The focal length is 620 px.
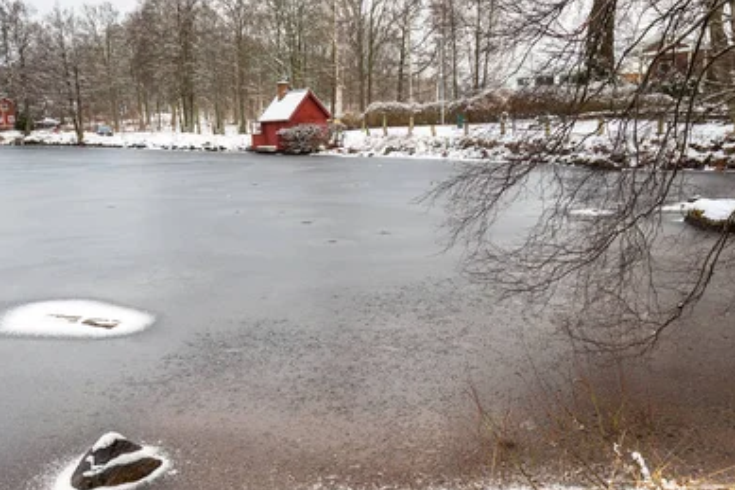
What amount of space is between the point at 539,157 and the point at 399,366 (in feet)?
12.1

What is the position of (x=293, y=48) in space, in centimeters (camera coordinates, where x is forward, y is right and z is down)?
(5023, -587, -1596)

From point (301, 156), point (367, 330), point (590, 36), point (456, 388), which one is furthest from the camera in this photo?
point (301, 156)

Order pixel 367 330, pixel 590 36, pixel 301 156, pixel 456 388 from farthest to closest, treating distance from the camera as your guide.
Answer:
pixel 301 156, pixel 367 330, pixel 456 388, pixel 590 36

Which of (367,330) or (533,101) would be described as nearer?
(533,101)

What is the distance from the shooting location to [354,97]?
2256 inches

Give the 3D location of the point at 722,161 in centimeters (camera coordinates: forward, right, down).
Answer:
(2089, 1276, -298)

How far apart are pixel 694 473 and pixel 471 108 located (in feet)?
10.5

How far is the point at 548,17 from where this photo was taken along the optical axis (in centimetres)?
366

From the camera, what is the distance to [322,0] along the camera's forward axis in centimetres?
4400

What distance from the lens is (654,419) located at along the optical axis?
17.5ft

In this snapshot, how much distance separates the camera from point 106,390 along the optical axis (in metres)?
6.78

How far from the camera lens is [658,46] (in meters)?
3.46

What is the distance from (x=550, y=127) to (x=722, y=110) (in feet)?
10.5

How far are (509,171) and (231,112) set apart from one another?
74.1 metres

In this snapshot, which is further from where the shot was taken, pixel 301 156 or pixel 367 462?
pixel 301 156

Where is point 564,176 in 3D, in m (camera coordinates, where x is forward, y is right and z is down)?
(4.23, 1.39, -0.48)

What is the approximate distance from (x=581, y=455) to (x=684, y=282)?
550cm

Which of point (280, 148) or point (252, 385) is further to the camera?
point (280, 148)

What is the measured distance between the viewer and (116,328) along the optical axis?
28.3 ft

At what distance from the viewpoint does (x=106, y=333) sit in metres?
8.45

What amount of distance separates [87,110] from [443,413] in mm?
68164

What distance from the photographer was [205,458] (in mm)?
5344
